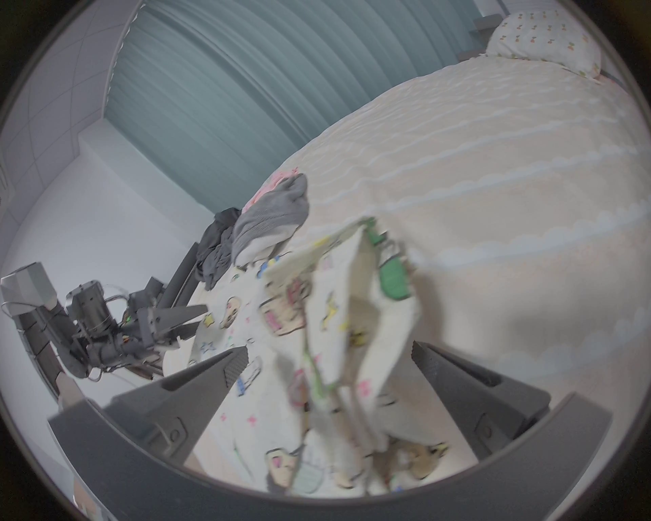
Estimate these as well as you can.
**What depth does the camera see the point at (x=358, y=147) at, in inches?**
14.3 inches

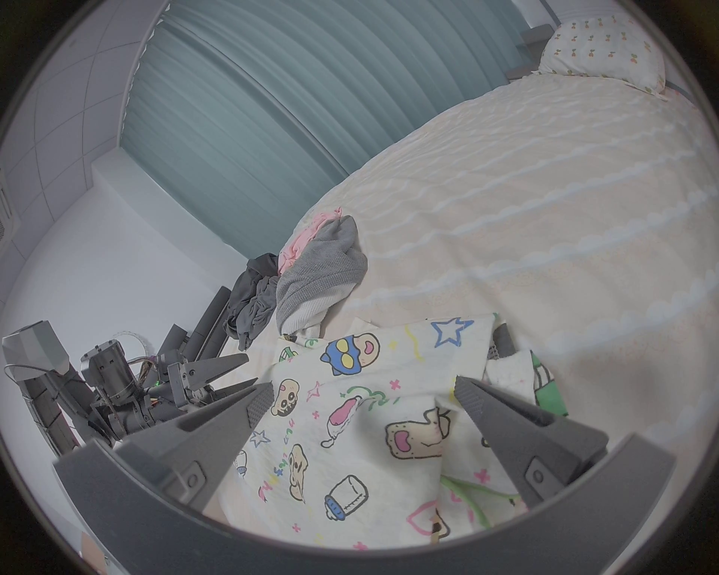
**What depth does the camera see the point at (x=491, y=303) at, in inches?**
5.5 inches

